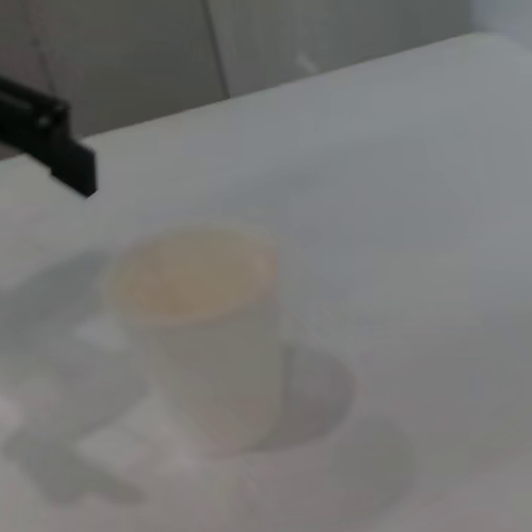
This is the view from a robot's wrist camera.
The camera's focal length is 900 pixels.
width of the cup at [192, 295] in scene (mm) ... 59
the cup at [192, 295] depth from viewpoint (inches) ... 15.9
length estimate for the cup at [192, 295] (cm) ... 9.7
